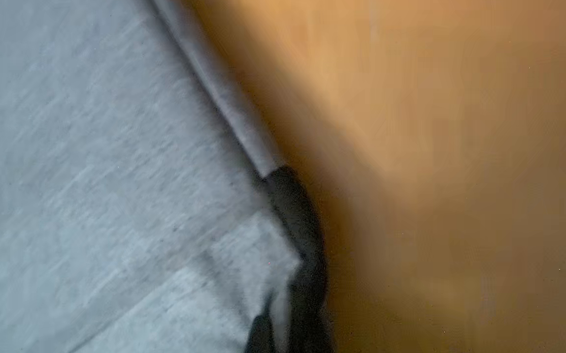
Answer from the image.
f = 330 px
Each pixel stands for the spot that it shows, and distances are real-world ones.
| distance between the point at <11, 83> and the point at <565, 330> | 18.6 cm. |
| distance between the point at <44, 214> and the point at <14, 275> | 2.5 cm. |
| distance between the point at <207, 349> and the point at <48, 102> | 9.3 cm. |
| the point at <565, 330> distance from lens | 8.6 cm. |
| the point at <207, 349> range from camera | 10.2 cm. |
